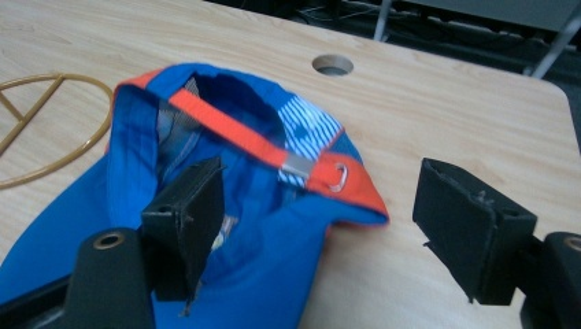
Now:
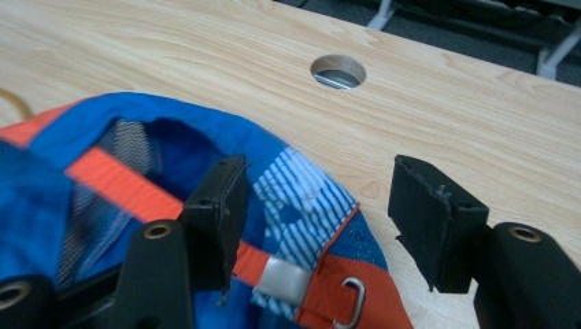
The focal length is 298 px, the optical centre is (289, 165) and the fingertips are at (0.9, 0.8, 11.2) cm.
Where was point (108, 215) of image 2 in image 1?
[183, 139]
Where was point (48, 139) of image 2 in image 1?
[156, 83]
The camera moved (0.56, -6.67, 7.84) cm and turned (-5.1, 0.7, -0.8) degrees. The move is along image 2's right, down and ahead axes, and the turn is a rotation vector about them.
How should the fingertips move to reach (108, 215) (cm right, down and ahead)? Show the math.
Match in image 1: (183, 139)
Lens distortion: small
Without the rotation = (183, 139) rotated by (5.1, -0.7, 0.8) degrees = (178, 110)
Shift in y = 110 - 215 = -105 px
Pixels from centre = 110 - 165 = -55 px
Depth = (focal length * move down - pixels from centre * move ahead) / shift = (298 * (-6.67) - (-55) * 7.84) / (-105) = (-1987.66 - (-431.2)) / (-105) = -1556.46 / (-105) = 14.8 cm
Right of the camera = (x - centre x) * depth / focal length = (108 - 289) * 14.8 / 298 = -9.0 cm
Down from the camera = (y - centre y) * depth / focal length = (215 - 165) * 14.8 / 298 = 2.5 cm
From the fingertips = (right, down, depth) - fingertips = (-9.0, 2.5, 14.8) - (0.9, 0.8, 11.2) = (-9.9, 1.7, 3.6) cm
If I closed now, would that point be between the fingertips? no
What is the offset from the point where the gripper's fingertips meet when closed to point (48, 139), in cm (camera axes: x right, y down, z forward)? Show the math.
Match in image 1: (156, 83)
Lens distortion: small
Without the rotation = (156, 83) rotated by (5.1, -0.7, 0.8) degrees = (149, 51)
Shift in x = 149 - 48 = 101 px
Pixels from centre = 149 - 289 = -140 px
Depth = (focal length * move right - pixels from centre * move ahead) / shift = (298 * 0.56 - (-140) * 7.84) / 101 = (166.88 - (-1097.6)) / 101 = 1264.48 / 101 = 12.5 cm
Right of the camera = (x - centre x) * depth / focal length = (48 - 289) * 12.5 / 298 = -10.1 cm
Down from the camera = (y - centre y) * depth / focal length = (139 - 165) * 12.5 / 298 = -1.1 cm
From the fingertips = (right, down, depth) - fingertips = (-10.1, -1.1, 12.5) - (0.9, 0.8, 11.2) = (-11.0, -1.9, 1.3) cm
If I closed now, would that point be between the fingertips? no
